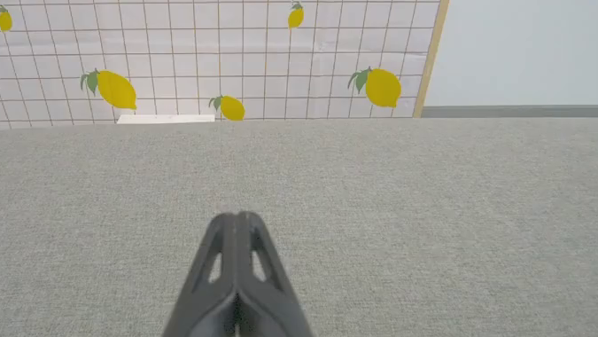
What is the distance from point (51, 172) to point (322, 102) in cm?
67.6

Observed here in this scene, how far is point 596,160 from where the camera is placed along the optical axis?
1.412 ft

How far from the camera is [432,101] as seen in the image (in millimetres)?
1172

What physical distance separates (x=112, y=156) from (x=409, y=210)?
0.25 m

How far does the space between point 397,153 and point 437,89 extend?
2.628 feet

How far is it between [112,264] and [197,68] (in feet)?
2.22

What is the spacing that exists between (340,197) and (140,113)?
27.15 inches

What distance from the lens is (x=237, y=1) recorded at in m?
0.82

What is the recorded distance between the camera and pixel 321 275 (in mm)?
269

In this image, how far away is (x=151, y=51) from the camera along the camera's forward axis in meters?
0.84

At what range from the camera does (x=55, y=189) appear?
1.062 ft

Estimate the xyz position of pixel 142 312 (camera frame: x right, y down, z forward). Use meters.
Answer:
(-0.088, 0.081, 0.232)

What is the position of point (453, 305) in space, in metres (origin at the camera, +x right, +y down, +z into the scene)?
(0.086, 0.078, 0.261)

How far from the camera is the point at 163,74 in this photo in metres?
0.87

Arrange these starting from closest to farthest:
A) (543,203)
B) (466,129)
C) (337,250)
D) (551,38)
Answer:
(337,250)
(543,203)
(466,129)
(551,38)

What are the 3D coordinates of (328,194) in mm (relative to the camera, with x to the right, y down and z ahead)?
(21, 20, 343)

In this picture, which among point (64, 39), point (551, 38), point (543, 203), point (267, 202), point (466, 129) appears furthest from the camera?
point (551, 38)

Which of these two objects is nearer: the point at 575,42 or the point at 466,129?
the point at 466,129

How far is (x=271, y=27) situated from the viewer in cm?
85.8

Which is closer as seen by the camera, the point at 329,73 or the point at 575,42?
the point at 329,73

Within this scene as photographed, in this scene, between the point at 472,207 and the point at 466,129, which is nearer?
the point at 472,207

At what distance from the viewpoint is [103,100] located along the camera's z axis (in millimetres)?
877

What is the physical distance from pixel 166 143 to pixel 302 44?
543 millimetres
